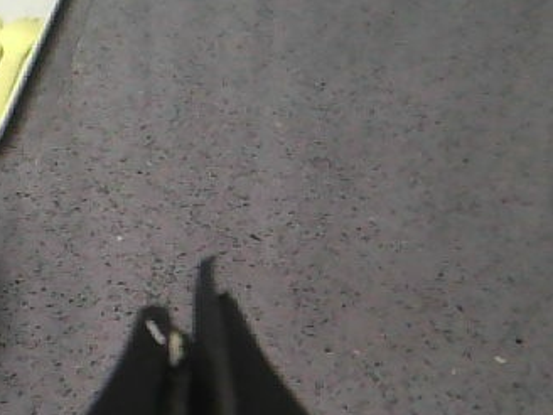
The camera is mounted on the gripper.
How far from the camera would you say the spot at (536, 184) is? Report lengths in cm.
46.7 centimeters

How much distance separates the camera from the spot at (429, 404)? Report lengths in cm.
35.3 centimeters

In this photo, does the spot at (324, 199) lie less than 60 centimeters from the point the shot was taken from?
Yep

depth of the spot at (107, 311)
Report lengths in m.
0.374 meters

